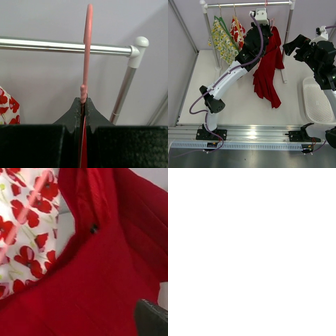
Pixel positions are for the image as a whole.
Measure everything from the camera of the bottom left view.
Looking at this photo, is the point at (x=32, y=254) farther from the camera than the point at (x=148, y=331)?
Options: No | Yes
Answer: Yes
How far does the point at (x=13, y=271) lie from the point of view of this shot?
Options: 10.2 inches | 18.3 inches
Answer: 18.3 inches
How far does the point at (x=27, y=237) lie from the point of view of this shot?
Options: 20.4 inches | 73.8 inches | 31.3 inches | 48.1 inches
Answer: 20.4 inches
Depth of the point at (x=159, y=326) from the viewer?
Options: 11.0 inches | 5.4 inches
Answer: 5.4 inches
What's the range from the camera to the point at (x=51, y=205)?
Options: 12.5 inches | 23.4 inches
Answer: 23.4 inches
